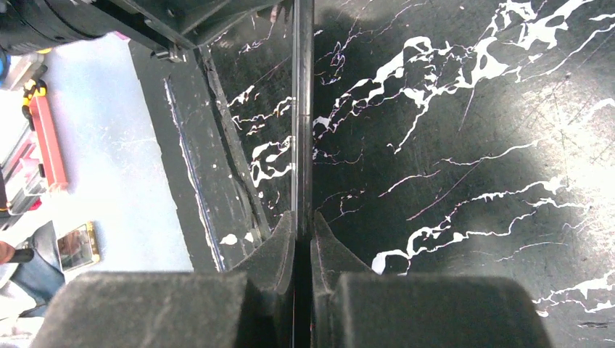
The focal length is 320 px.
What's the depth to point (516, 179)? No need to be exact. Say it as you would aloud.

twenty-one centimetres

What's the depth to point (92, 83)? No need to be exact. Say it as you would aloud.

fifty-five centimetres

What's the depth to point (37, 186)? No need to be exact. Say it as you would aloud.

seventy-one centimetres

What's the depth to point (343, 40)? No need to be exact. Say it as you would aloud.

twenty-eight centimetres

What's the depth to point (107, 170)? No need to be exact. Say it as you would aloud.

fifty-four centimetres

What's the depth to point (37, 96)? No need to be exact. Say it as you would aloud.

sixty-six centimetres

